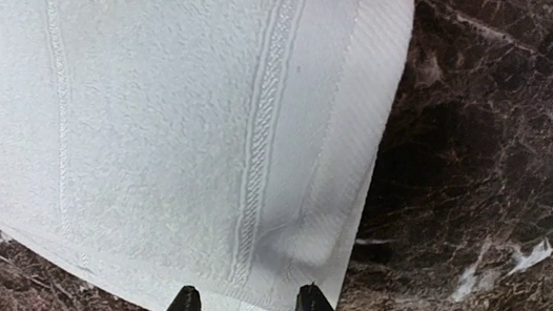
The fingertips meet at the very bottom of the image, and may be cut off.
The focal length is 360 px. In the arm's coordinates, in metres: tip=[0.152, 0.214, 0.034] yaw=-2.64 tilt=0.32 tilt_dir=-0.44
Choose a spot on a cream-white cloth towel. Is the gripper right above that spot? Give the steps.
Cream-white cloth towel: pixel (165, 119)
Where the gripper would land: (261, 264)
Gap right in the picture ≈ -0.029 m
Gap up in the picture ≈ 0.049 m
Picture right, in the arm's axes = (cos(yaw), sin(yaw)) = (cos(-2.64), sin(-2.64)) = (-0.877, -0.481)
Picture up, in the arm's axes = (-sin(yaw), cos(yaw)) = (0.481, -0.877)
Move = gap right * picture right + gap up * picture up = -0.029 * (-0.877, -0.481) + 0.049 * (0.481, -0.877) = (0.049, -0.029) m
Target = tip + move = (0.152, 0.214) + (0.049, -0.029) = (0.201, 0.185) m
Length of the move = sqrt(0.049^2 + (-0.029)^2) = 0.057 m
Lined up (within 0.02 m)? 0.057 >= 0.02, so no
